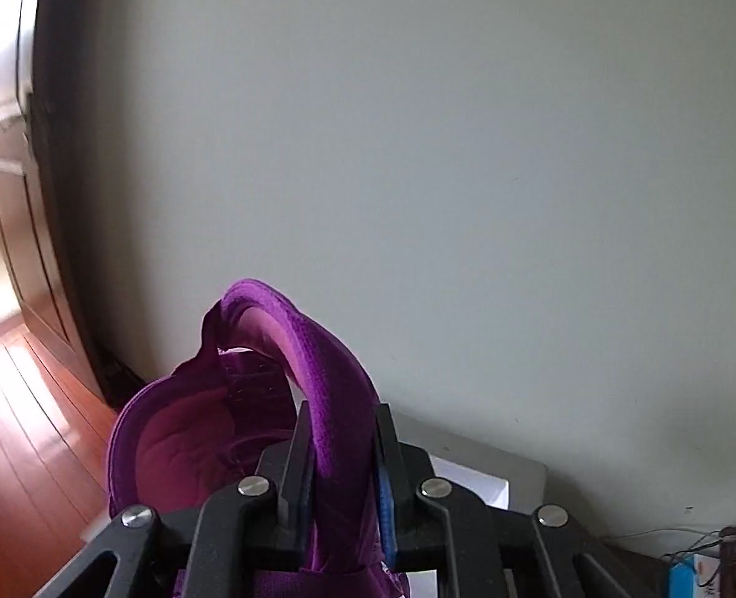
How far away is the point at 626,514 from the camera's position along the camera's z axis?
1.408 feet

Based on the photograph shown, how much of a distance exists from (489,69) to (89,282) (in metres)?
1.14

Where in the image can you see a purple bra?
(306, 371)

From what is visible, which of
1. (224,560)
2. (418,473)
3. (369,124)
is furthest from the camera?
(369,124)

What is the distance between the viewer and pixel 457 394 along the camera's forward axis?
0.50 meters

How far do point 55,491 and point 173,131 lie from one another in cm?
103.1

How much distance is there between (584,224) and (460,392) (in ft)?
0.89

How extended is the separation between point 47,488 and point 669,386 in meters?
1.42

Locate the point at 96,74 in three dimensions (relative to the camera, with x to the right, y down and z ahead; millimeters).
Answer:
(-581, -502, 572)

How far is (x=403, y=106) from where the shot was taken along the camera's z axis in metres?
0.37

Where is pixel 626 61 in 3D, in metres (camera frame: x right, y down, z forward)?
(0.241, -0.219, 0.240)

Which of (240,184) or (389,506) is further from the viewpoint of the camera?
(240,184)

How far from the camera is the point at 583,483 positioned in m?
0.45

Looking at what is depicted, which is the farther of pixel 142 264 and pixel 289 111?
pixel 142 264

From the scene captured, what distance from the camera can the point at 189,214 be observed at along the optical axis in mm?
606

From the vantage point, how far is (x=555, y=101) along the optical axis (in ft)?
0.97

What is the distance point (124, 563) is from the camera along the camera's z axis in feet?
0.15

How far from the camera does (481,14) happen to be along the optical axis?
28.5cm
